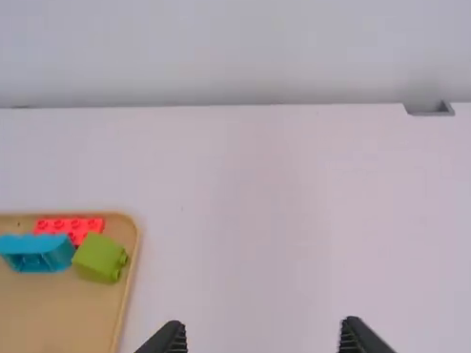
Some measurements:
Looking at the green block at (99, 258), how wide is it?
about 4.1 centimetres

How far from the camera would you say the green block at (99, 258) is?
about 31.7 centimetres

